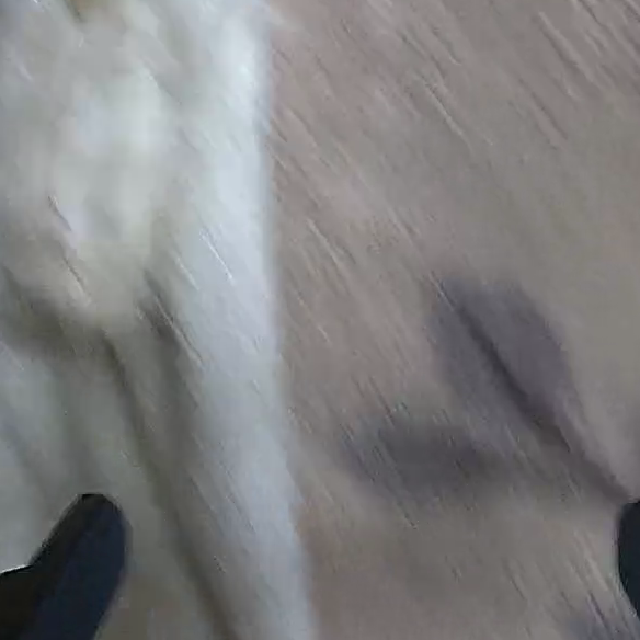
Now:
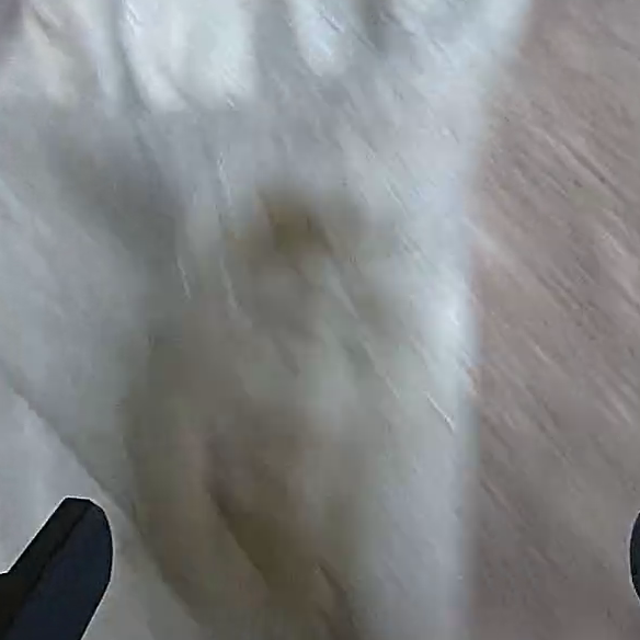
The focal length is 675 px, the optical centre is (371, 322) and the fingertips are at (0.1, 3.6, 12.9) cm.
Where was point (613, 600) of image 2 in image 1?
[394, 267]
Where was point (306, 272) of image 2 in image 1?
[122, 14]
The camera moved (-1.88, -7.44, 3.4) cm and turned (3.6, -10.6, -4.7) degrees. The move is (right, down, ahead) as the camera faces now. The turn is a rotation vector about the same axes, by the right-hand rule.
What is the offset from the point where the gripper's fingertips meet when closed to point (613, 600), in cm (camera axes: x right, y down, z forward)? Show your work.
In image 1: (394, 267)
Lens distortion: too large to triangulate
Depth ≈ 15.9 cm
Right of the camera ≈ 6.4 cm
Down from the camera ≈ 7.3 cm
From the fingertips = (right, down, depth) − fingertips = (6.4, 7.3, 15.9) − (0.1, 3.6, 12.9) = (6.3, 3.7, 3.0) cm
If I closed now, would that point be between the fingertips? no
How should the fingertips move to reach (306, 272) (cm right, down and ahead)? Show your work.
In image 1: (122, 14)
Lens distortion: too large to triangulate
Depth ≈ 22.6 cm
Right of the camera = (x − centre x) × depth ÷ focal length = (306 − 371) × 22.6 ÷ 675 = -2.2 cm
Down from the camera = (y − centre y) × depth ÷ focal length = (272 − 322) × 22.6 ÷ 675 = -1.7 cm
From the fingertips = (right, down, depth) − fingertips = (-2.2, -1.7, 22.6) − (0.1, 3.6, 12.9) = (-2.3, -5.3, 9.7) cm
If I closed now, would that point be between the fingertips? no
